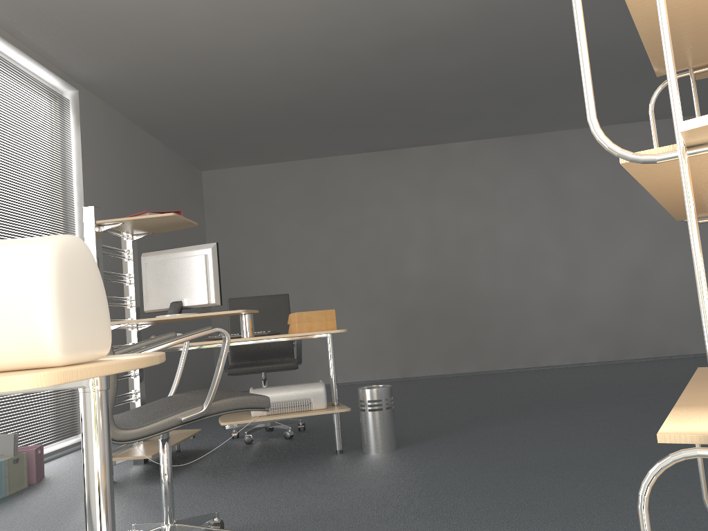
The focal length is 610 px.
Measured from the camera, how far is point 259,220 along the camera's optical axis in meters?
8.15

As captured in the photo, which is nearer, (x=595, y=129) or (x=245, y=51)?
(x=595, y=129)

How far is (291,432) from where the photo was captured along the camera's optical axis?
4.29 metres

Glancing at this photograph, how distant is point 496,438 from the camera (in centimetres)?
369

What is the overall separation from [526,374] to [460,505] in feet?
16.4

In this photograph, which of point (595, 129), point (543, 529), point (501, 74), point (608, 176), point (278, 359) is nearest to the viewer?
point (595, 129)

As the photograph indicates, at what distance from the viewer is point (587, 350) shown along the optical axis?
25.0 feet

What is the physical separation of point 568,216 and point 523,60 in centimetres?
281

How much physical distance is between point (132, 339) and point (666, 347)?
639cm

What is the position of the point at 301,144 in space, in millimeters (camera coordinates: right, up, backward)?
(-636, 1477, -7466)

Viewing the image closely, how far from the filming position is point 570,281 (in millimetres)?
7705

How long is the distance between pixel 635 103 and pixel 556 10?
291 cm

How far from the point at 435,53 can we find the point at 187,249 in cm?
288

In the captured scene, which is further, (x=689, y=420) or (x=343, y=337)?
(x=343, y=337)

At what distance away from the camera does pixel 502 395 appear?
219 inches

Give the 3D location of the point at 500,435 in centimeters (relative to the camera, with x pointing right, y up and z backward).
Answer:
(90, -104, -374)

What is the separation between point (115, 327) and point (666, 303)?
6.62 metres

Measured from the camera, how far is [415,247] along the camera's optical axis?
792 centimetres

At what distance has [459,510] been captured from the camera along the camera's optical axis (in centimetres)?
238

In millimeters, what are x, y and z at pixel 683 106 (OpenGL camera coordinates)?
(3929, 1901, -7312)

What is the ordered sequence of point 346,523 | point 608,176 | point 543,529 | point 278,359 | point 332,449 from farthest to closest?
1. point 608,176
2. point 278,359
3. point 332,449
4. point 346,523
5. point 543,529

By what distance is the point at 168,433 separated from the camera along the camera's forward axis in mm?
2156
